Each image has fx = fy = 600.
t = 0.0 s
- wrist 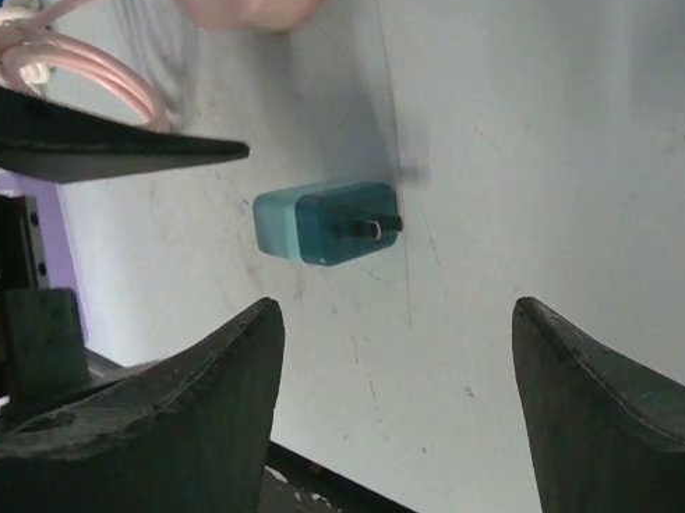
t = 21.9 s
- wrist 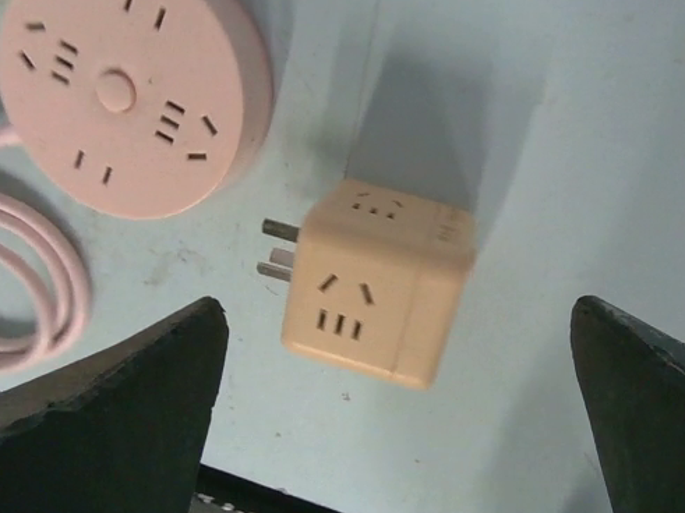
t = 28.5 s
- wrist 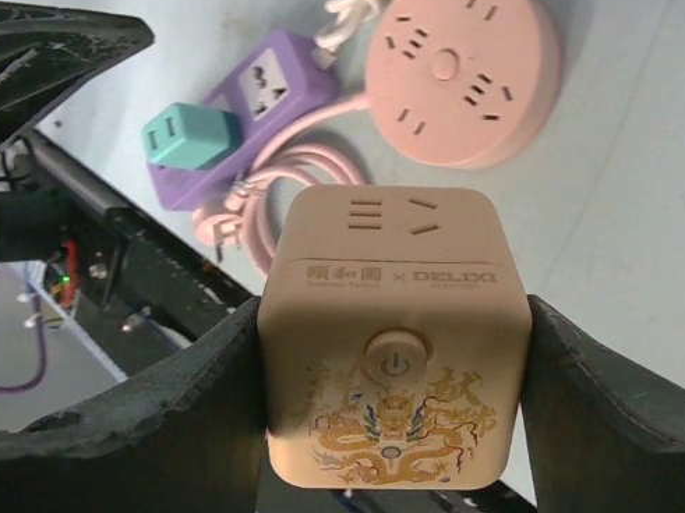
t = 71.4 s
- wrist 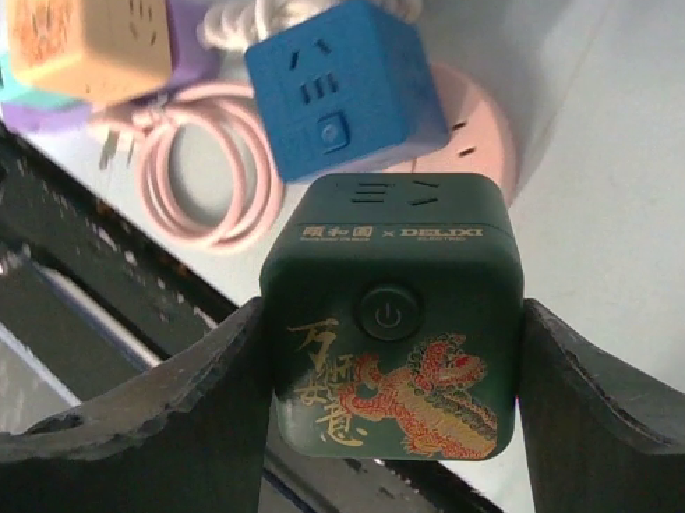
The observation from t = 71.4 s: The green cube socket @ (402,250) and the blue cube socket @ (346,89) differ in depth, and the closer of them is the green cube socket.
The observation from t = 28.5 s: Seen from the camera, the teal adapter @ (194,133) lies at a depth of 349mm.
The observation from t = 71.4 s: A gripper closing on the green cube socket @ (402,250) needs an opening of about 54mm.
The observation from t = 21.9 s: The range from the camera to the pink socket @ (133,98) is 221mm.
